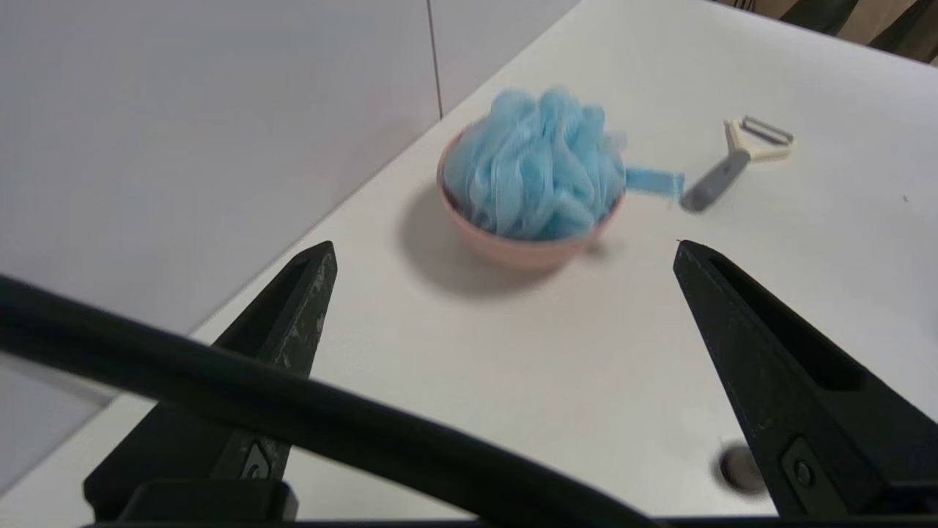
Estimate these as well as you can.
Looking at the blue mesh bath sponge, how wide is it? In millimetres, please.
136 mm
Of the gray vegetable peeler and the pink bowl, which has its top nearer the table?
the gray vegetable peeler
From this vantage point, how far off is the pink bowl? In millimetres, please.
354 mm
